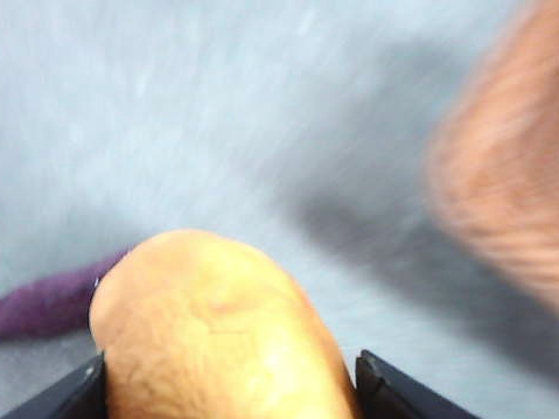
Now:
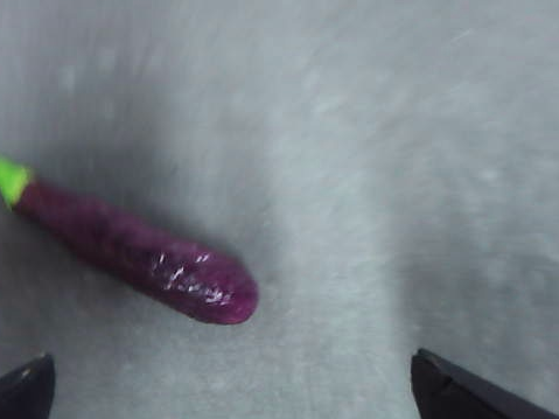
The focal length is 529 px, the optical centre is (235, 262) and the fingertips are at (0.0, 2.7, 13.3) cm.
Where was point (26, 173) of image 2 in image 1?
out of view
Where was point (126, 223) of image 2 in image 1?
[52, 283]
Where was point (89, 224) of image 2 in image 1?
[28, 304]
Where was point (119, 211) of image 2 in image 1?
[46, 278]
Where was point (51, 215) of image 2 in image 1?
out of view
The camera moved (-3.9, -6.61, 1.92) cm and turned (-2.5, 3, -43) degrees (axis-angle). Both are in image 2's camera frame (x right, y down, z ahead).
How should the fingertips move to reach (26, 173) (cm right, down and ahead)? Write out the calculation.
Match in image 1: out of view, so can't triangulate
Depth by eye ≈ 32.6 cm
Right of the camera = (x − centre x) × depth / focal length = (26 − 235) × 32.6 / 529 = -12.9 cm
Down from the camera = (y − centre y) × depth / focal length = (173 − 262) × 32.6 / 529 = -5.5 cm
From the fingertips = (right, down, depth) − fingertips = (-12.9, -5.5, 32.6) − (0.0, 2.7, 13.3) = (-12.9, -8.2, 19.3) cm
If I closed now, would that point be between the fingertips? no
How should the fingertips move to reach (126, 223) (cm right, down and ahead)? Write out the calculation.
Match in image 1: (52, 283)
Lens distortion: small
With the camera's turn undone = (52, 283) rotated by (2.5, -3, 43) degrees = (66, 119)
Shift in y = 119 − 223 = -104 px
Pixels from centre = 119 − 262 = -143 px
Depth = (focal length × move down − pixels from centre × move ahead) / shift = (529 × (-6.61) − (-143) × 1.92) / (-104) = (-3496.69 − (-274.56)) / (-104) = -3222.13 / (-104) = 31.0 cm
Right of the camera = (x − centre x) × depth / focal length = (126 − 235) × 31.0 / 529 = -6.4 cm
Down from the camera = (y − centre y) × depth / focal length = (223 − 262) × 31.0 / 529 = -2.3 cm
From the fingertips = (right, down, depth) − fingertips = (-6.4, -2.3, 31.0) − (0.0, 2.7, 13.3) = (-6.4, -5.0, 17.7) cm
If I closed now, would that point be between the fingertips? no
